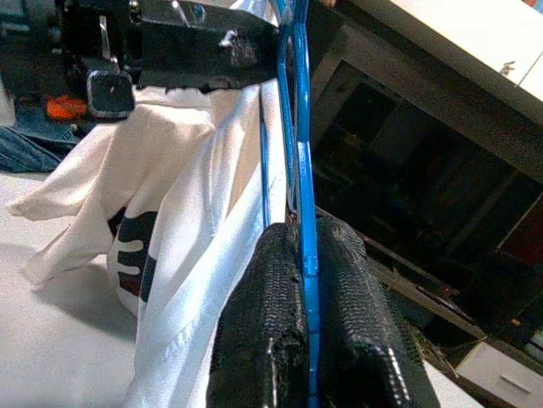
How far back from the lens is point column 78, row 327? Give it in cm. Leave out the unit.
28.7

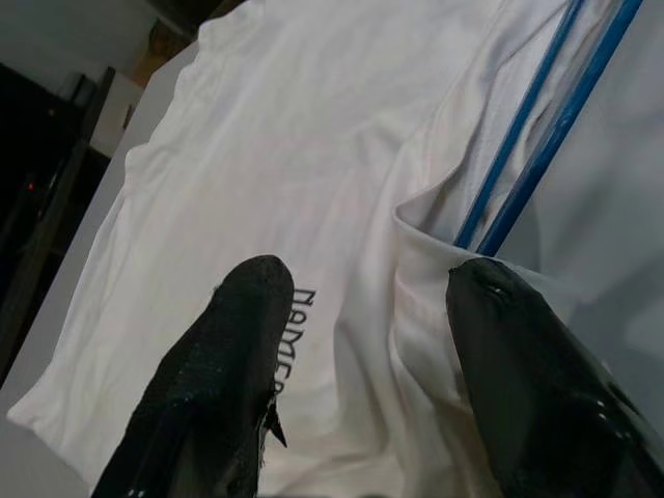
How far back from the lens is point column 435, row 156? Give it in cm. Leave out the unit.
18.5

